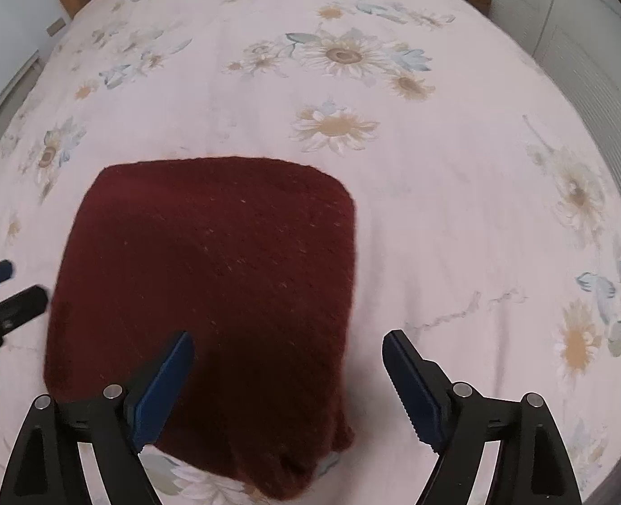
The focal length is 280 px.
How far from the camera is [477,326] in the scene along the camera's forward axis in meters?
0.203

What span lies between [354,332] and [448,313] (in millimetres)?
83

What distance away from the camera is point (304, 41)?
350mm

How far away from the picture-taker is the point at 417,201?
0.243 meters

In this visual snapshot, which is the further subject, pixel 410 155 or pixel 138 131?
pixel 138 131

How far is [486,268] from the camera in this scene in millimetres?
218

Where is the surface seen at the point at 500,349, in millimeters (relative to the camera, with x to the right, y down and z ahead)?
(172, 85, 194)

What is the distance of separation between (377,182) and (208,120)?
216 millimetres

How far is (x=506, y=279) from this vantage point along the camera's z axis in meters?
0.213

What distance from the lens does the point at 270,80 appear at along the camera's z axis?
315 mm

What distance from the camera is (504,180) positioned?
24.5 cm

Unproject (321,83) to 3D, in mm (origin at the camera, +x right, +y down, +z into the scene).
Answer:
(17, -214, 305)

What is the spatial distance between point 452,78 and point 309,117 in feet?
0.765

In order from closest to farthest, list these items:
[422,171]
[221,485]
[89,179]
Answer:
[221,485] < [422,171] < [89,179]

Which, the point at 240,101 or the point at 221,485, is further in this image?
the point at 240,101

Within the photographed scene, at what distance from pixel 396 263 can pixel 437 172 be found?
109 millimetres

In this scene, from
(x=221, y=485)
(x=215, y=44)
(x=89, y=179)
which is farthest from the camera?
(x=215, y=44)

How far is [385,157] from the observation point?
260 mm

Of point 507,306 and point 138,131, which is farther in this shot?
point 138,131

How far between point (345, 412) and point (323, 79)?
366 mm

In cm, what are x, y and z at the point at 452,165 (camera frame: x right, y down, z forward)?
(14.9, -9.0, 25.3)

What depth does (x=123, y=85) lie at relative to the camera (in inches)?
14.56

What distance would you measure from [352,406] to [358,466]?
0.056 m
